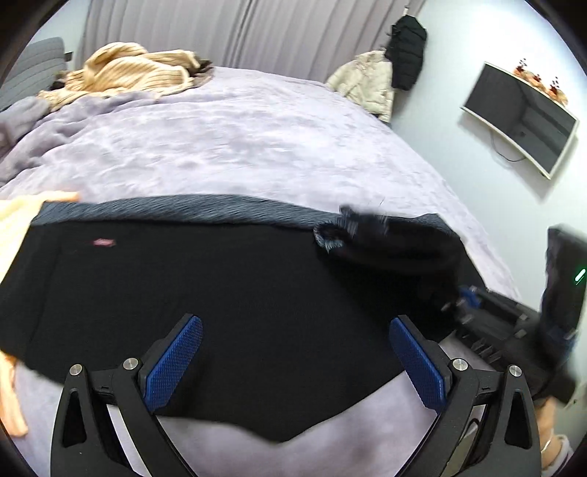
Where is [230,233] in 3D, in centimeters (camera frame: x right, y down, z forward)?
(-5.9, -1.5, 20.1)

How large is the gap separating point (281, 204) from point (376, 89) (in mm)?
1755

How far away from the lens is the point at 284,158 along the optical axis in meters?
0.352

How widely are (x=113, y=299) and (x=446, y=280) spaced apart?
0.270 metres

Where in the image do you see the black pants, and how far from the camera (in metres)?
(228, 301), 0.165 metres

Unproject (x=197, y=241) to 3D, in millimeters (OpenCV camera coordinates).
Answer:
(-86, -7, 186)

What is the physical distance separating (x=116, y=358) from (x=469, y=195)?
157.4cm

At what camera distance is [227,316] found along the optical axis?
15.7 centimetres

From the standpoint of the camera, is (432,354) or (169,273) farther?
(169,273)

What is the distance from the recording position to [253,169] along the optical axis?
314 millimetres

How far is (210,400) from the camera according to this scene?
0.381 feet

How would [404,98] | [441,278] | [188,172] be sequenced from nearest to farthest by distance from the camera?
[441,278] < [188,172] < [404,98]

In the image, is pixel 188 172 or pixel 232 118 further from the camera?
pixel 232 118

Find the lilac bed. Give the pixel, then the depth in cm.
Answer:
(235, 139), 35.6 cm

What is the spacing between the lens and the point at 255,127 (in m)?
0.405

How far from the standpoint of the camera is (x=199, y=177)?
10.84 inches

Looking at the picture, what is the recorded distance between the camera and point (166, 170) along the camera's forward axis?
270 millimetres

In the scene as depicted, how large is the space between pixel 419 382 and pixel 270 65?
194.6cm

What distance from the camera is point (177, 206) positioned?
0.187 metres
